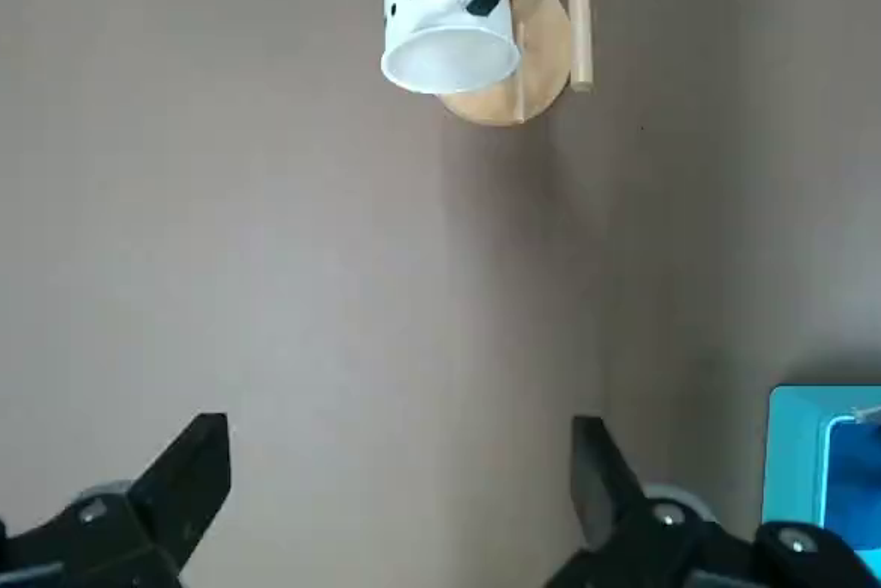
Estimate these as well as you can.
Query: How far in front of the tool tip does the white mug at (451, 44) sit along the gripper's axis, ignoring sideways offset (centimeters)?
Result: 25
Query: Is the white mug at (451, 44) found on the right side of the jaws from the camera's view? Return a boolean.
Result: True
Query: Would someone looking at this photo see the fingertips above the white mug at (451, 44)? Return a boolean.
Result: False
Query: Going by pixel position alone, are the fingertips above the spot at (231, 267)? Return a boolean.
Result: False
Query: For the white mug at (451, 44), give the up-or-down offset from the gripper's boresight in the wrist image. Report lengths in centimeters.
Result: up: 15
